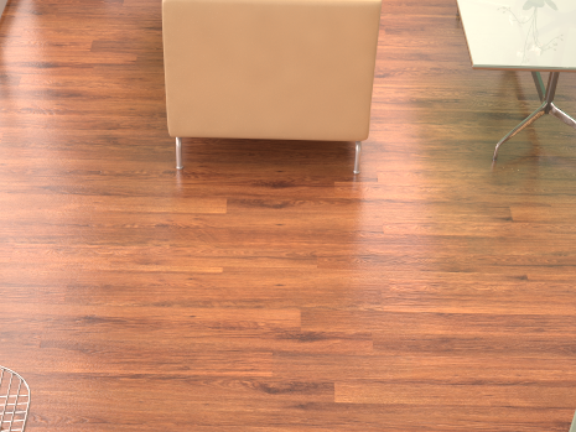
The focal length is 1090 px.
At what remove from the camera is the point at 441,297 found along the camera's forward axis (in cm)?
425

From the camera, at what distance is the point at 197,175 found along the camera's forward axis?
16.1ft

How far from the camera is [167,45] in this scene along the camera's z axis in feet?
15.0

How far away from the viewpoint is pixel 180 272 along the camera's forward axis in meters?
4.33

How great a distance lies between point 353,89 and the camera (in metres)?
4.70

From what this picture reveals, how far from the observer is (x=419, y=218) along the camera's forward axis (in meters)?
4.68

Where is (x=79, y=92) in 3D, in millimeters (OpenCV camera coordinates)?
(-999, -582, 5445)

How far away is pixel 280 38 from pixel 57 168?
1145 millimetres

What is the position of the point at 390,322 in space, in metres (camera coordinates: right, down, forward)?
(0.39, 0.40, 4.12)

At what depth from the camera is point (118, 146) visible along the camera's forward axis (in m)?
5.06

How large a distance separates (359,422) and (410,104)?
85.9 inches

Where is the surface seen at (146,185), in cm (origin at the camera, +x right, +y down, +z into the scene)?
(-61, -13, 482)

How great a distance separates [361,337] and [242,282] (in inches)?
21.5

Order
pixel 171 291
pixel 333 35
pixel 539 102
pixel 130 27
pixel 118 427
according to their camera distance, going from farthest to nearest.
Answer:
pixel 130 27, pixel 539 102, pixel 333 35, pixel 171 291, pixel 118 427

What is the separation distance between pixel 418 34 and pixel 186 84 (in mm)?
1815

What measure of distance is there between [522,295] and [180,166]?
1.62 metres

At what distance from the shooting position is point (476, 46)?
471 centimetres

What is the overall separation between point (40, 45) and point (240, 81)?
5.24 feet

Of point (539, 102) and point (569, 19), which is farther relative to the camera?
point (539, 102)

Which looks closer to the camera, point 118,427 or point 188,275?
point 118,427

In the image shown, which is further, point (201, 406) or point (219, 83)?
point (219, 83)

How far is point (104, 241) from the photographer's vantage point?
448 centimetres

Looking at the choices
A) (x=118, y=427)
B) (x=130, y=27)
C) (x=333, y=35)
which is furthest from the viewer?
(x=130, y=27)
